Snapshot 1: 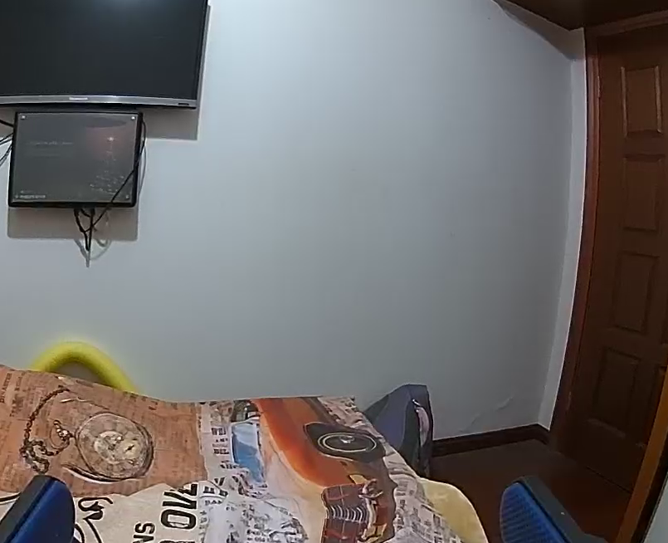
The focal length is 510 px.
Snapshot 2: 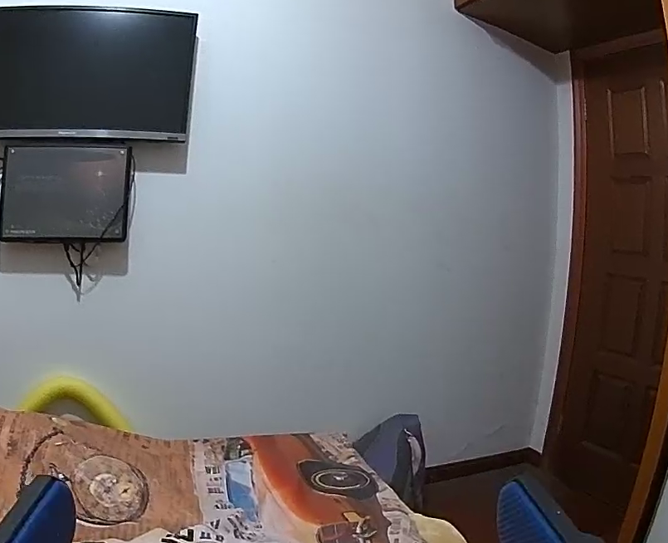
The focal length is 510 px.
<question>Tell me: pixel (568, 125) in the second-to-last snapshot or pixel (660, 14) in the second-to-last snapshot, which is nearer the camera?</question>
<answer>Pixel (660, 14) in the second-to-last snapshot</answer>
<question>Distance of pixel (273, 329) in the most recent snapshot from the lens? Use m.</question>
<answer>Around 1.70 m</answer>
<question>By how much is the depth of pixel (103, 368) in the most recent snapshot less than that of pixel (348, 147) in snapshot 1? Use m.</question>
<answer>0.28 m</answer>
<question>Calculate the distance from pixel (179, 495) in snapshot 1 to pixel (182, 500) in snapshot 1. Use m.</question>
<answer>Around 0.01 m</answer>
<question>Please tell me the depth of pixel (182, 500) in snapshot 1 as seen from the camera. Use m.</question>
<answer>Around 0.55 m</answer>
